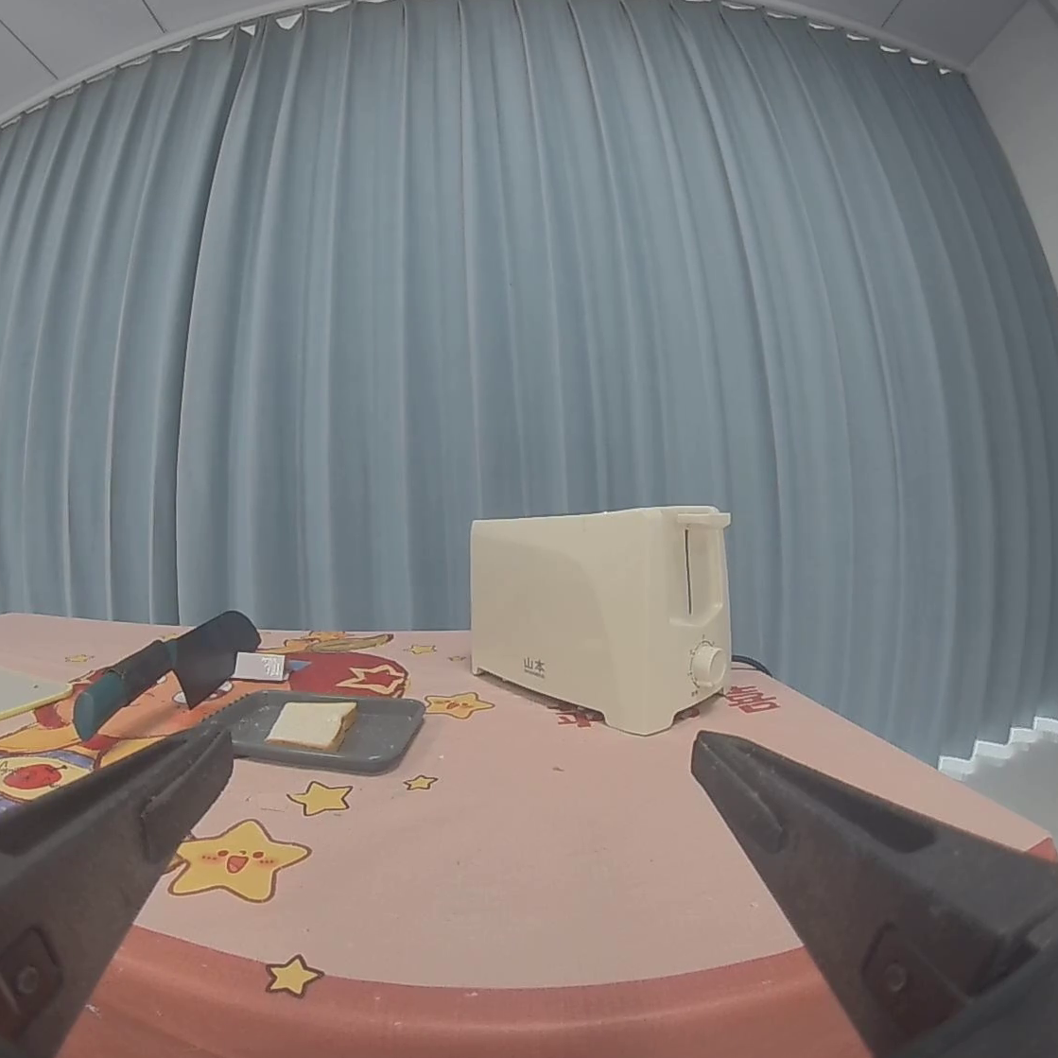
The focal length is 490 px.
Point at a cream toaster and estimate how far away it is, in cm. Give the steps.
Location: (608, 614)
Opposite edges: (599, 513), (601, 713)
Size in pixels = sqrt((601 - 599)^2 + (713 - 513)^2) = 200 px
Actual size ≈ 14.9 cm
Distance = focal length * actual size / size in pixels = 490 * 14.9 / 200 = 36.5 cm
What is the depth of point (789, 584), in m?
1.142
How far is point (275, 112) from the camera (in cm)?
132.8
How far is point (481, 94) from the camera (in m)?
1.298
